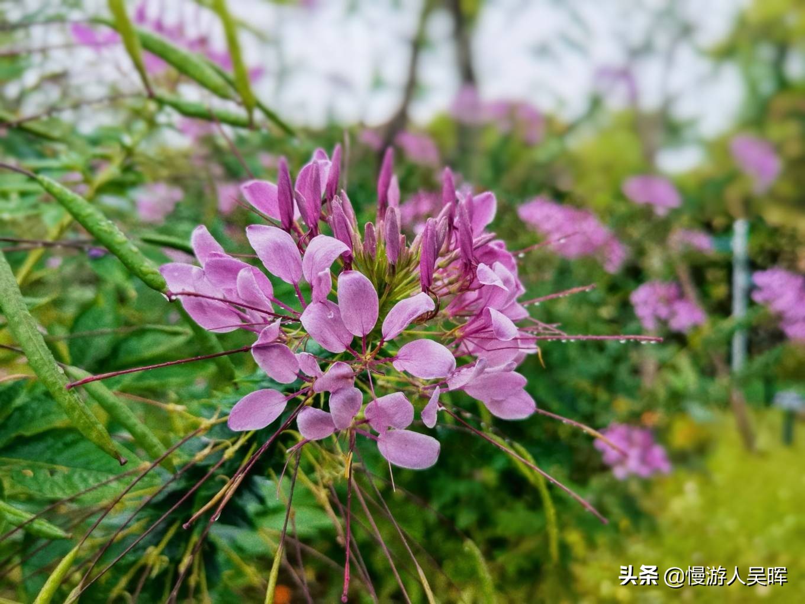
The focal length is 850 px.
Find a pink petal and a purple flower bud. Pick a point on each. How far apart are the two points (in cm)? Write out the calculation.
Pink petal: pixel (196, 304), depth: about 24.7 cm
Purple flower bud: pixel (285, 196), depth: about 25.2 cm
Difference across the image: about 4.1 cm
Depth difference = 25.2 - 24.7 = 0.5 cm
Total distance = sqrt(difference across the image^2 + depth difference^2) = sqrt(4.1^2 + 0.5^2) = 4.1 cm
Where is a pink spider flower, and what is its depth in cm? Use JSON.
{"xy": [366, 310], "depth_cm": 23.5}
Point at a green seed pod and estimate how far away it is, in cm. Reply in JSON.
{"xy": [105, 232], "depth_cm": 25.3}
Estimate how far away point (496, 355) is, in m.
0.258
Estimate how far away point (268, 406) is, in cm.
24.3
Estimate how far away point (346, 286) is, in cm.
22.9
